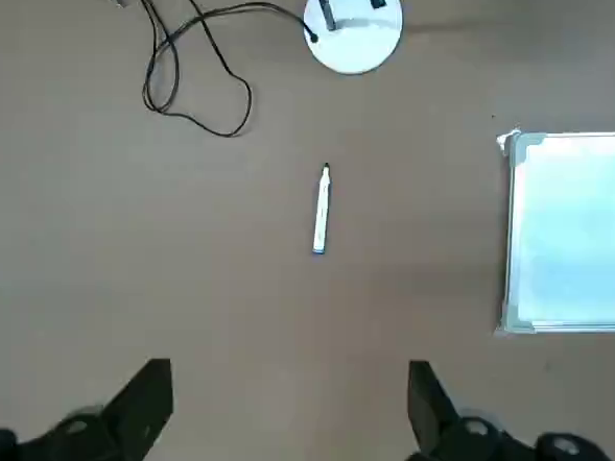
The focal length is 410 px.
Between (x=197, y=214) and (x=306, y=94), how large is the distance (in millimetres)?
243

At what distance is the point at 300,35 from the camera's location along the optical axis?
58.6cm

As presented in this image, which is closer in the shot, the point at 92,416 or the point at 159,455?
the point at 92,416

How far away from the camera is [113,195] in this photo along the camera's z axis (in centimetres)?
63.0

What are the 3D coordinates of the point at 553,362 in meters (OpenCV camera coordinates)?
(0.380, 0.204, 0.611)

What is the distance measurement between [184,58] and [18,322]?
50.3 centimetres

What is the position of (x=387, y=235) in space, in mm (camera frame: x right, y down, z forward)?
(121, 7, 608)

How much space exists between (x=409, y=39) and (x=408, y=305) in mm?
390

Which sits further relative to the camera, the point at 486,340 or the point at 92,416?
the point at 486,340

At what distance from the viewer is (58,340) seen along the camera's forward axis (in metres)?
0.66

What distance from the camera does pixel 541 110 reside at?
57.3 centimetres

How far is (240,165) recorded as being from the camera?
0.61 m

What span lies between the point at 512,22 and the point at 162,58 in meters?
0.51

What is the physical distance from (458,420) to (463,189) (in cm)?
54.0

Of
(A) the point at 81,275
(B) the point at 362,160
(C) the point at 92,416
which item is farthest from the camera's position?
(A) the point at 81,275

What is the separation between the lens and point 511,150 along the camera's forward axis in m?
0.57

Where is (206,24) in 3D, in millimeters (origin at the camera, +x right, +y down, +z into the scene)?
(-147, -301, 593)

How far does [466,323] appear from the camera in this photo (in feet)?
2.01

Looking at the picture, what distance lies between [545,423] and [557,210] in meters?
0.34

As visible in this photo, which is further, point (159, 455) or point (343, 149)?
point (159, 455)

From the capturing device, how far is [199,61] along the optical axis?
0.60 meters

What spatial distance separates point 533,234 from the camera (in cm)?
58.2

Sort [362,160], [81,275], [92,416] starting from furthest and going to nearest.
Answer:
[81,275]
[362,160]
[92,416]
